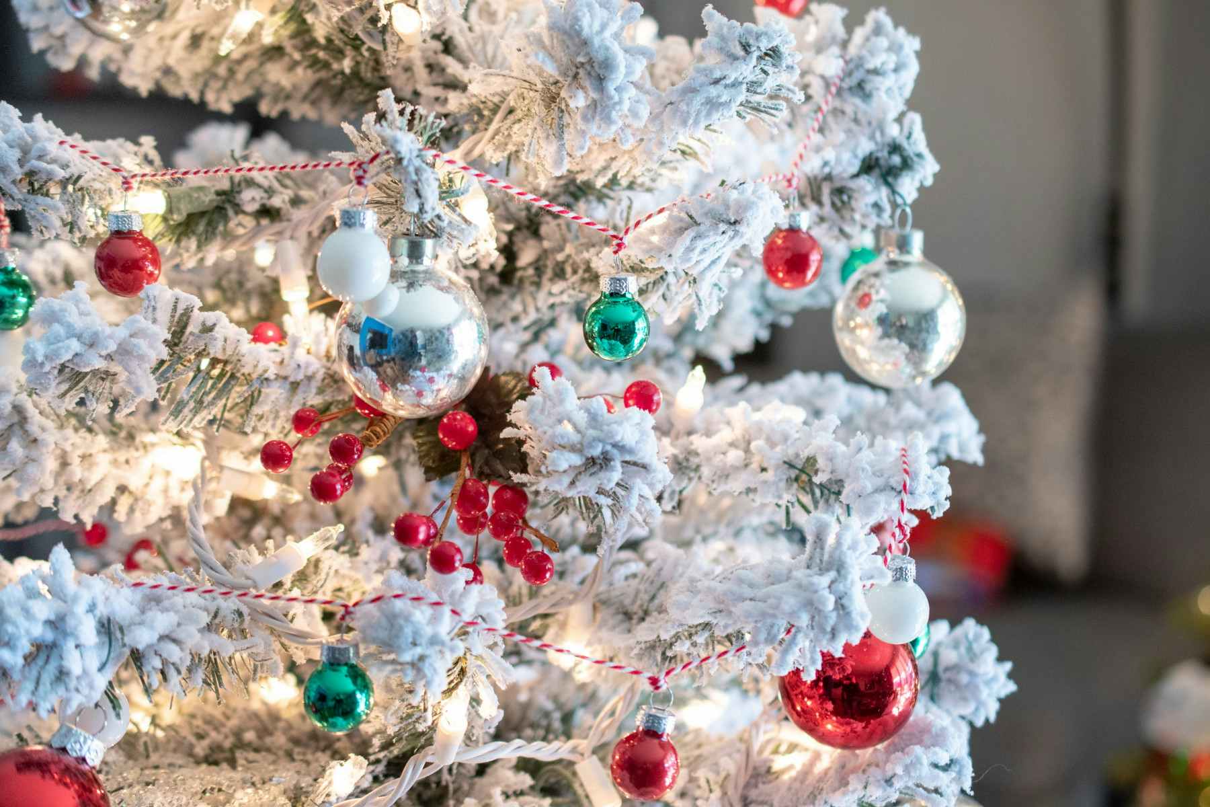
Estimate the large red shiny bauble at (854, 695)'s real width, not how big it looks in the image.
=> 5.8 centimeters
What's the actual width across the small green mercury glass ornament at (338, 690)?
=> 2.8 centimeters
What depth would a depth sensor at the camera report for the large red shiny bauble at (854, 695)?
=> 70.1 centimeters
